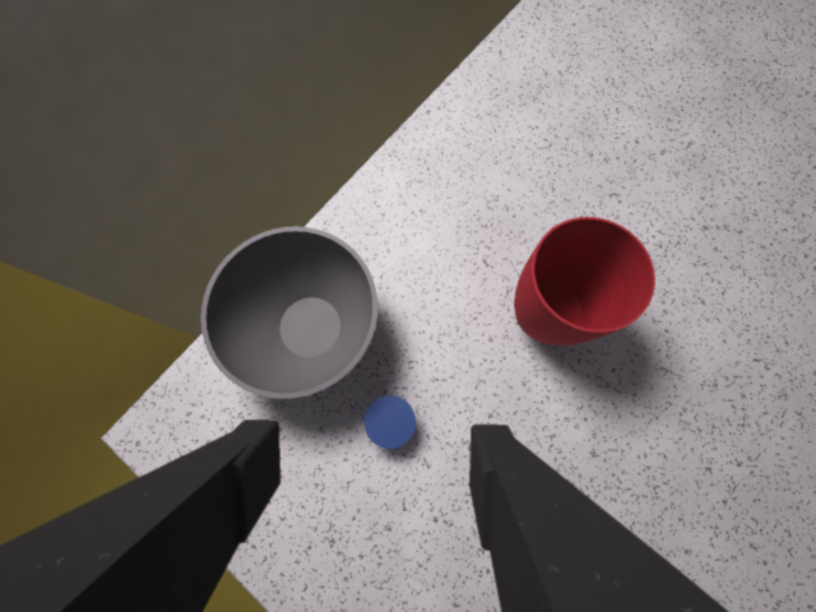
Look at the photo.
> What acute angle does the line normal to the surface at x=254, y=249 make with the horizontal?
9 deg
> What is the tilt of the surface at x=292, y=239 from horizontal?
81 deg
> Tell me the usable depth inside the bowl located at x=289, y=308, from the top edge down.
64 mm
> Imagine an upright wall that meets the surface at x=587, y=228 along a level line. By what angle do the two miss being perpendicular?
90 deg
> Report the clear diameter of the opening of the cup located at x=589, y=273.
74 mm
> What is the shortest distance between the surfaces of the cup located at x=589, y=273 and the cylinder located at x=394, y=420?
107 mm
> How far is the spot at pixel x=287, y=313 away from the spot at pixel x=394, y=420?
131 mm
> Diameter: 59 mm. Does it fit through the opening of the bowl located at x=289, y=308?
yes
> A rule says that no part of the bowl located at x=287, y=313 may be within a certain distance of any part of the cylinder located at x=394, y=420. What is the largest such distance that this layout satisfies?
32 mm
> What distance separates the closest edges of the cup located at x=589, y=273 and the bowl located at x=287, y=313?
102 mm
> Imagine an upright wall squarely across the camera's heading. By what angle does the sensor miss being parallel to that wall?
75 deg
